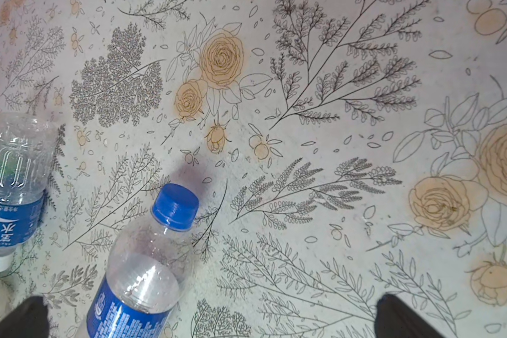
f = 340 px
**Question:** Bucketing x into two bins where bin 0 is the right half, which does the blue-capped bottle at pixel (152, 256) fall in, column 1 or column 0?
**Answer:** column 1

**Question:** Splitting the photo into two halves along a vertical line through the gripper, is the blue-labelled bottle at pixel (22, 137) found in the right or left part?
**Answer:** left

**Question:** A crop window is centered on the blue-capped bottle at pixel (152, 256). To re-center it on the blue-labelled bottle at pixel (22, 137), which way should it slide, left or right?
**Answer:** left

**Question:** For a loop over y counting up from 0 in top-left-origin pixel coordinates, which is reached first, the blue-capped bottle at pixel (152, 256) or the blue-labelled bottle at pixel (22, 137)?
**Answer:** the blue-labelled bottle

